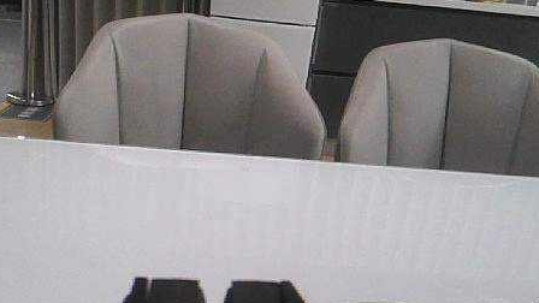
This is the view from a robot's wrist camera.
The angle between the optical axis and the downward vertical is 73°.
